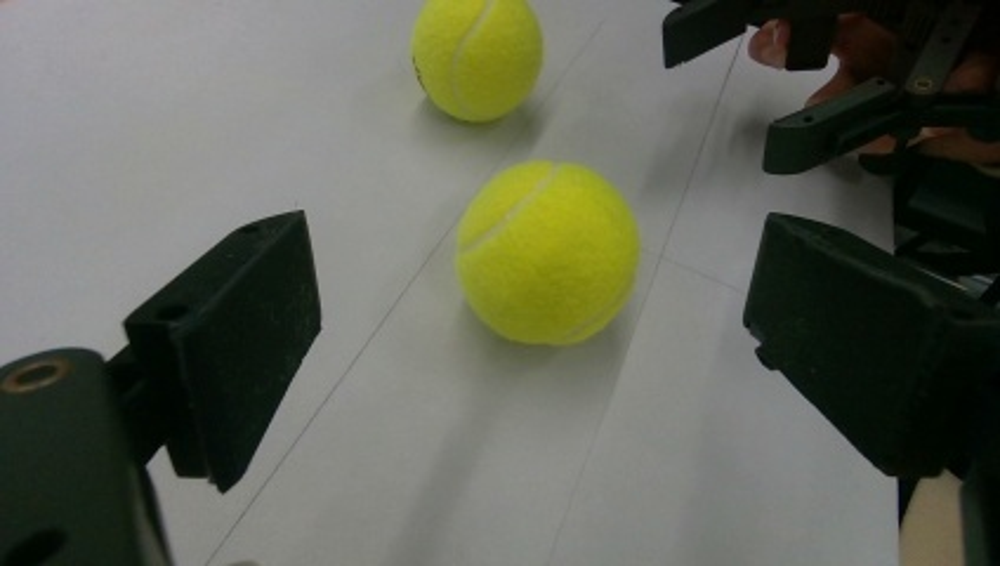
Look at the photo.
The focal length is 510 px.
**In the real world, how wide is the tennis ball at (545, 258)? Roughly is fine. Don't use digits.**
six centimetres

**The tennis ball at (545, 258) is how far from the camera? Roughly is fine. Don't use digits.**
sixteen centimetres

